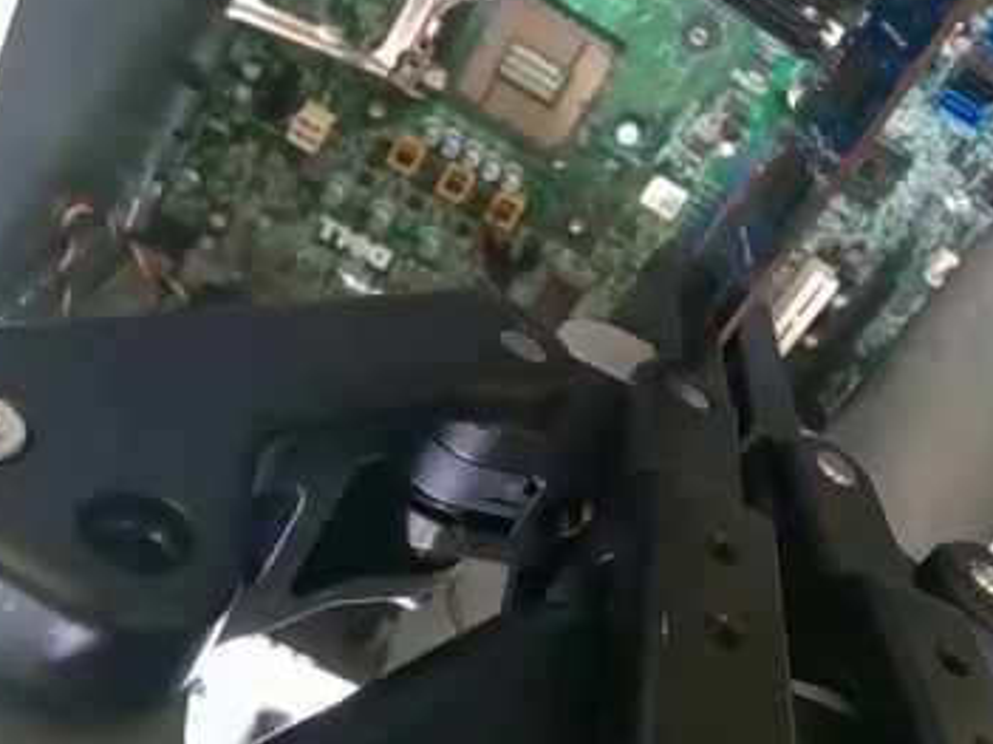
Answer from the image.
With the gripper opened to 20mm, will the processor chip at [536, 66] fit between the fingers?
No.

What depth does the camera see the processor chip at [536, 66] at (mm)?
357

